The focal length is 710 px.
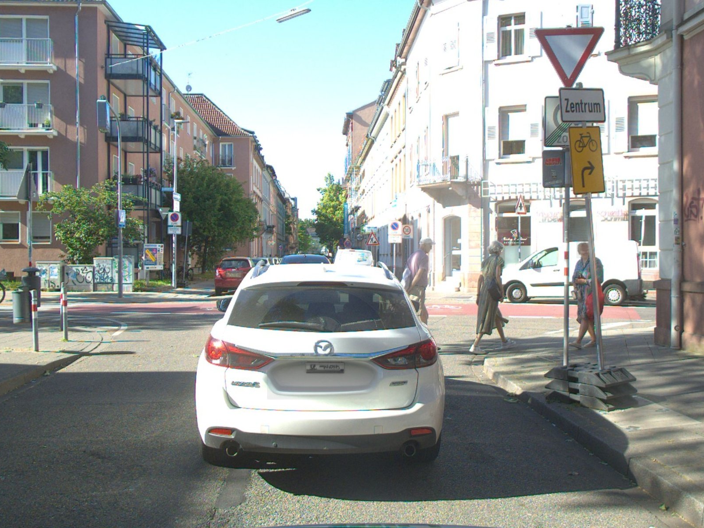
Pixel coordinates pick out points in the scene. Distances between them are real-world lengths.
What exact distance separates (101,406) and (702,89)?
842 centimetres

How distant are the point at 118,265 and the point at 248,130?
46.4 meters

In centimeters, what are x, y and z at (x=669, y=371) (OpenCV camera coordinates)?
(368, 118, 826)

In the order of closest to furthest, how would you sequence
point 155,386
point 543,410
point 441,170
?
point 543,410 < point 155,386 < point 441,170

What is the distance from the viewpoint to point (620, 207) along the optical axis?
26.8 meters

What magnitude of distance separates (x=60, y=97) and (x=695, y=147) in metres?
29.0

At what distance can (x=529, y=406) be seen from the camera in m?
7.56

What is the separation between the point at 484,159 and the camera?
93.4 feet

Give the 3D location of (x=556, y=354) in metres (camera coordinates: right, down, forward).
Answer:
(2.92, 1.23, 10.18)

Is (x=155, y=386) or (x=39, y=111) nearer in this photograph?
(x=155, y=386)

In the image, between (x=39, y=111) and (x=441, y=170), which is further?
(x=39, y=111)

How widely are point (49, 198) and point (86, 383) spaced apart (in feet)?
72.9

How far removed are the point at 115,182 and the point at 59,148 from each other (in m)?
2.79

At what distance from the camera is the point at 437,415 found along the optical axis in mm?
4560

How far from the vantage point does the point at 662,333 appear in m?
10.4

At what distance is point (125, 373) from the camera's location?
30.6ft

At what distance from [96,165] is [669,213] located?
2724cm

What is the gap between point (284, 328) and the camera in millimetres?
4561

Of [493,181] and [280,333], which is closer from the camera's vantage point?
[280,333]

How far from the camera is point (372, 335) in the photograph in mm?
4562

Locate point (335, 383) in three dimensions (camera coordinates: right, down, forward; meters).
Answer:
(-0.11, 0.72, 4.51)

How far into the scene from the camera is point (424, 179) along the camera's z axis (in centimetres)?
2952

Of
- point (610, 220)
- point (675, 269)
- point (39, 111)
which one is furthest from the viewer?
point (39, 111)
